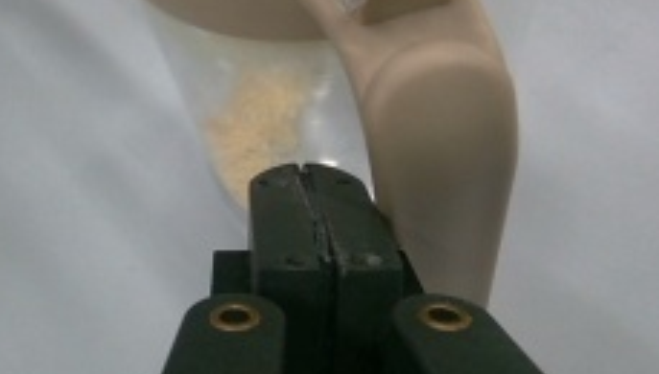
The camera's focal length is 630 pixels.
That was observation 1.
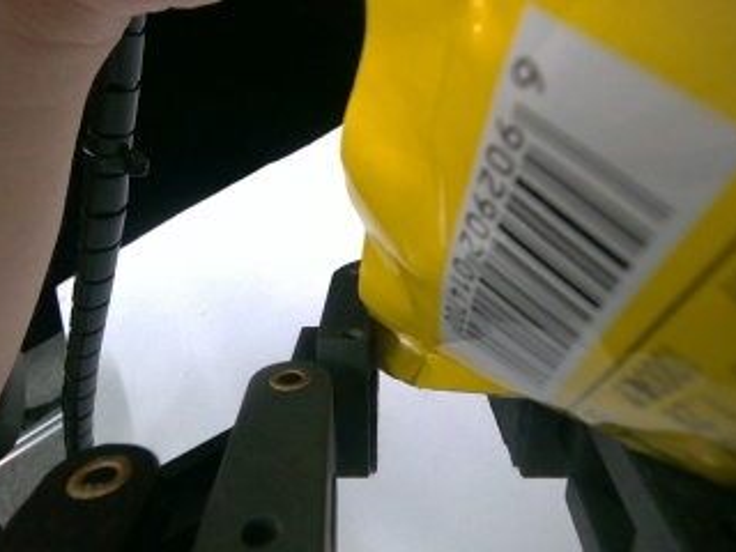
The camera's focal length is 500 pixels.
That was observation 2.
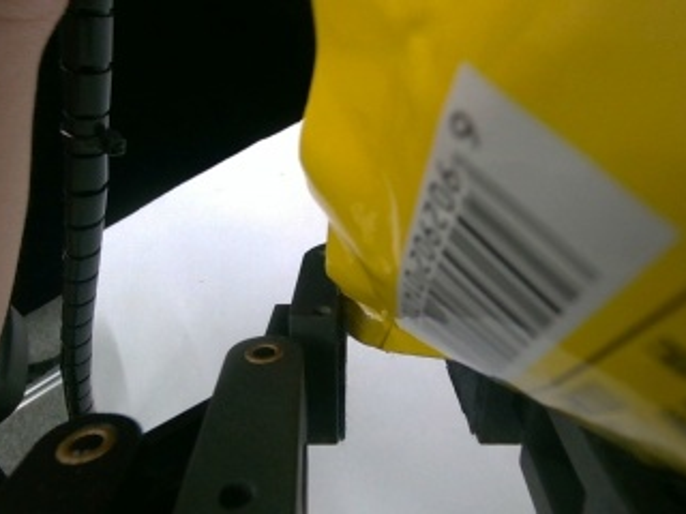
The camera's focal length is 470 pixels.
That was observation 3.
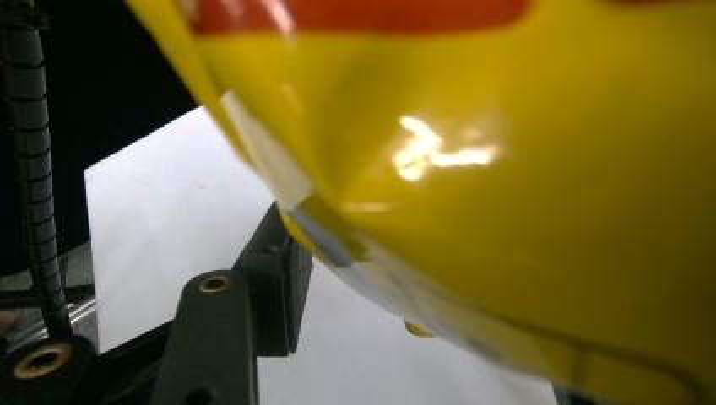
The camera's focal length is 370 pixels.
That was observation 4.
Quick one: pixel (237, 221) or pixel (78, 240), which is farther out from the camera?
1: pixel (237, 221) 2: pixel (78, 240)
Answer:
2
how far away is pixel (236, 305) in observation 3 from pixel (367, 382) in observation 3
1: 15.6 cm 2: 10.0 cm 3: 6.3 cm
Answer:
2
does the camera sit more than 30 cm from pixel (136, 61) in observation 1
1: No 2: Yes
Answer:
1
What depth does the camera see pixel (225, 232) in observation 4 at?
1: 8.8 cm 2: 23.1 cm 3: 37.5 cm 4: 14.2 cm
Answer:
2
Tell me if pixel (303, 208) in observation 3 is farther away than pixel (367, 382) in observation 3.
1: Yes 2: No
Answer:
1
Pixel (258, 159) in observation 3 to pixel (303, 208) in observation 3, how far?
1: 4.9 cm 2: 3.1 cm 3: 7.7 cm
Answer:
3
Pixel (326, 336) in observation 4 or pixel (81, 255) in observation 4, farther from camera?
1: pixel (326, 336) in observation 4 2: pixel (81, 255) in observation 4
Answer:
2
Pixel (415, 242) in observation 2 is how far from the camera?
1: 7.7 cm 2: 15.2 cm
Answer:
1
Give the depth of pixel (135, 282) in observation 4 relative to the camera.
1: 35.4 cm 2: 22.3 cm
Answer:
2
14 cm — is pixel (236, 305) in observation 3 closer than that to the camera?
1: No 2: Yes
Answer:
1
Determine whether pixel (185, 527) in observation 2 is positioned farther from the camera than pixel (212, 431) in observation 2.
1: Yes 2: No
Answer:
2
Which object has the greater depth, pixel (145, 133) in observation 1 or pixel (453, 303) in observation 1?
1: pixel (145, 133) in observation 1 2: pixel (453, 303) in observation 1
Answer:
1
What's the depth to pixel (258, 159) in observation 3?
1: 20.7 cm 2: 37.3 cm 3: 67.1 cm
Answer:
2
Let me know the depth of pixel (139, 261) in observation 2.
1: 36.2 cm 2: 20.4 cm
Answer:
1
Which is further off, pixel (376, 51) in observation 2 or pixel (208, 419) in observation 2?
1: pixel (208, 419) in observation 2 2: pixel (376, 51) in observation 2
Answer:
1
